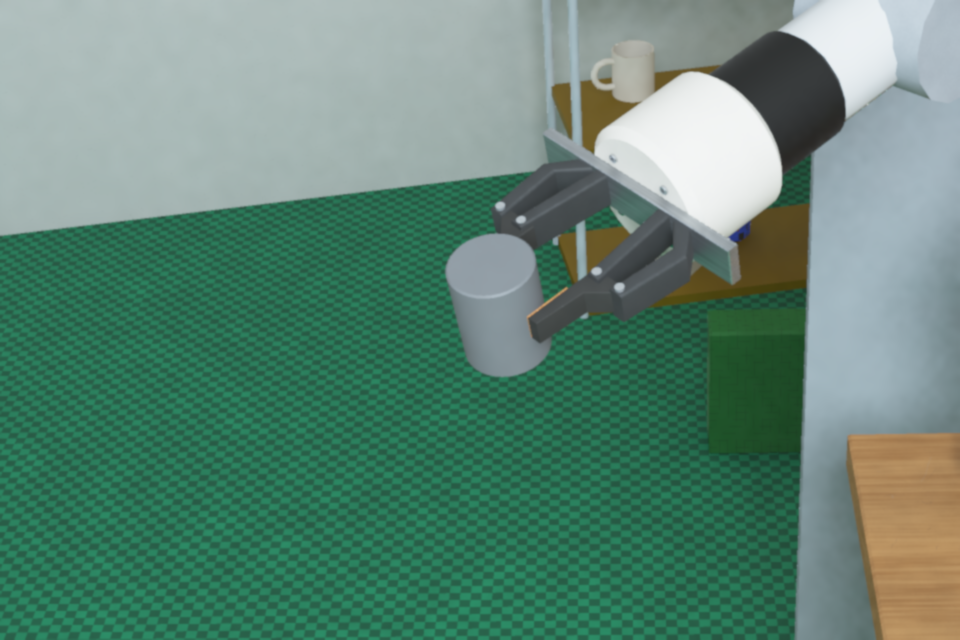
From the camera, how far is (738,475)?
2739 millimetres

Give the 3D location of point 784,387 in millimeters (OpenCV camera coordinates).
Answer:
(420, 93, 2713)

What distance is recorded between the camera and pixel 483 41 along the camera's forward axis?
3.387 metres

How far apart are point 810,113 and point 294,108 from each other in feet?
8.305

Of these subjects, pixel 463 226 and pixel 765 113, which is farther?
pixel 463 226

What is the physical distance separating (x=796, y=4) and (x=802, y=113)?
0.090m

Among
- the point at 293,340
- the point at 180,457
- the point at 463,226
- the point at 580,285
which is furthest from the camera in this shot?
the point at 463,226

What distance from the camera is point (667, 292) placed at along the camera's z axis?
0.889 meters

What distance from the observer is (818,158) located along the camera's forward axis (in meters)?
1.503

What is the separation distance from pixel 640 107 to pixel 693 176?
4.9cm

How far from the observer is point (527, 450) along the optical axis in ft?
9.244

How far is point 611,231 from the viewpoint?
10.833 feet

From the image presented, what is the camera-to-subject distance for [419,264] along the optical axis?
327.9 centimetres

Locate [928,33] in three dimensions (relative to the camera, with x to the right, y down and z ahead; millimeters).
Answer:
(215, -137, 944)

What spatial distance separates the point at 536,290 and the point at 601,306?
0.105 feet

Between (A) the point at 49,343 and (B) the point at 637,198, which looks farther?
(A) the point at 49,343

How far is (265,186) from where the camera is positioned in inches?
136.71

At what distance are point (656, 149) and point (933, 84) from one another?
16.2cm

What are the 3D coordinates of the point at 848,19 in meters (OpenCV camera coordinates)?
(0.178, -0.145, 0.950)

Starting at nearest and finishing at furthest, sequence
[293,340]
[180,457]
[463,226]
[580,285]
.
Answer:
1. [580,285]
2. [180,457]
3. [293,340]
4. [463,226]

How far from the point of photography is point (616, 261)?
2.908 ft

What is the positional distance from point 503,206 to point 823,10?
0.187 metres
